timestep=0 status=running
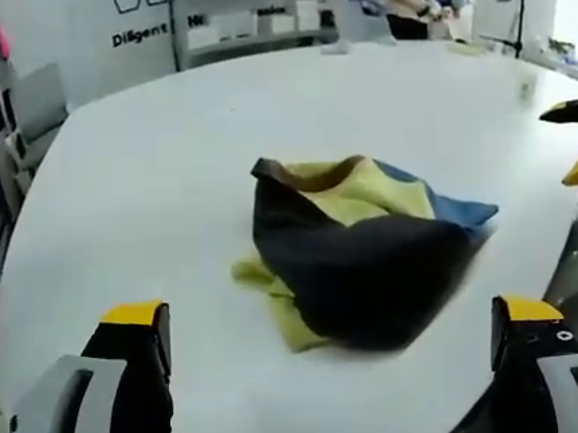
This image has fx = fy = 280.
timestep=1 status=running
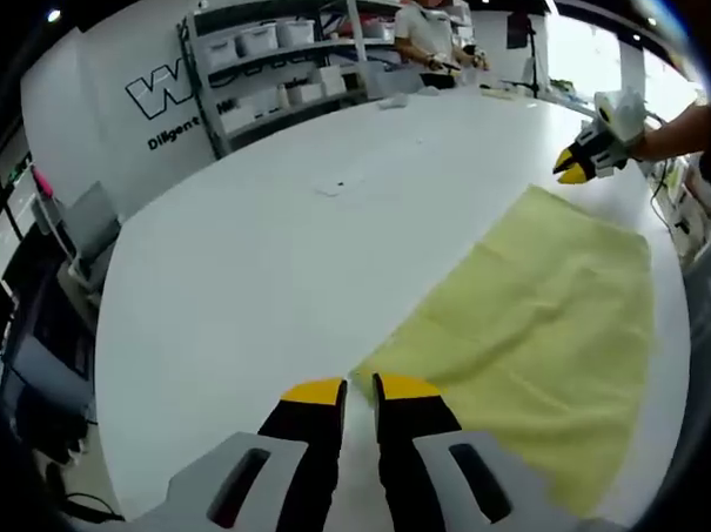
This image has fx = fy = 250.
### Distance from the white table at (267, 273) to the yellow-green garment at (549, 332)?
~0.275 m.

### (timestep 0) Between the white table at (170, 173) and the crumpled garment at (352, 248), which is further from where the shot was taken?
The white table.

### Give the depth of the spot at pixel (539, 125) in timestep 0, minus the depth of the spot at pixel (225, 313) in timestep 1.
0.210 m.

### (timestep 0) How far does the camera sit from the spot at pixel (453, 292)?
~0.210 m.

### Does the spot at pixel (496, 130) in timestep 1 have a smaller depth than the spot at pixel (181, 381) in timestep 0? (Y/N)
N.

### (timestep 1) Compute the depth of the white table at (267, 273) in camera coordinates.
~0.256 m.

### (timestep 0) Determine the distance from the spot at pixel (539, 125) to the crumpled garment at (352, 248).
~0.611 m.

